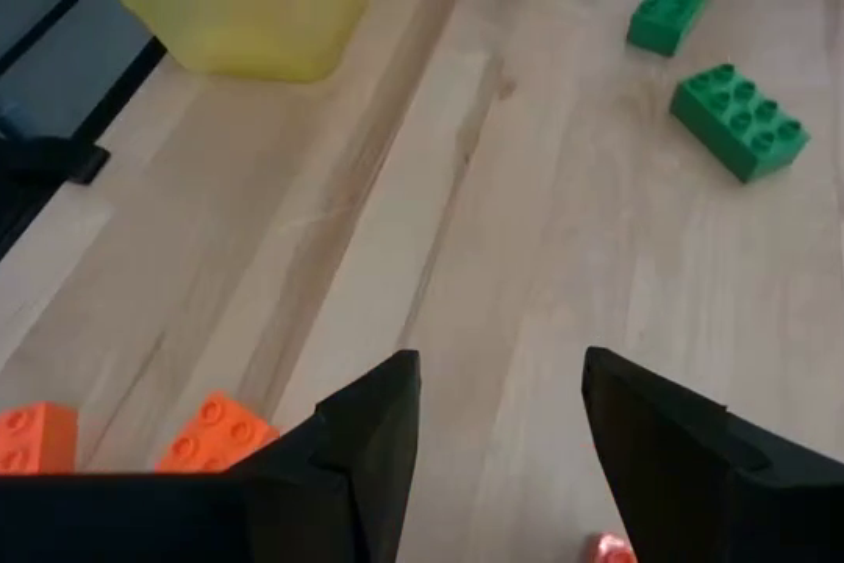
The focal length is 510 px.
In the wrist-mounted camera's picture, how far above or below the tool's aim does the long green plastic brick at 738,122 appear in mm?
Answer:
up 43mm
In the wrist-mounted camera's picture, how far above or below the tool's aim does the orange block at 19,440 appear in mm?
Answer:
down 74mm
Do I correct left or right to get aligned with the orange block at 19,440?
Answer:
left
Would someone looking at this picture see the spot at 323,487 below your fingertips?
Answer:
yes
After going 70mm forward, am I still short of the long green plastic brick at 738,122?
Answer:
yes
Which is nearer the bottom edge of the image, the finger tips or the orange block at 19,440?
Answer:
the orange block at 19,440
